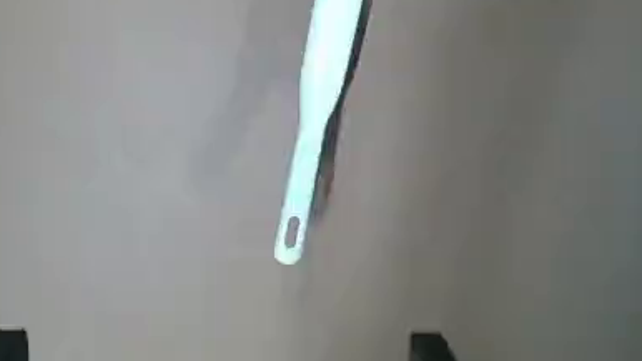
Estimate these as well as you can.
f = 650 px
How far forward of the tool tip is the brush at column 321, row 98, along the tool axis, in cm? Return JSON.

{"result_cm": 41.6}

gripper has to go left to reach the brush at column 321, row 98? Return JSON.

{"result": false}

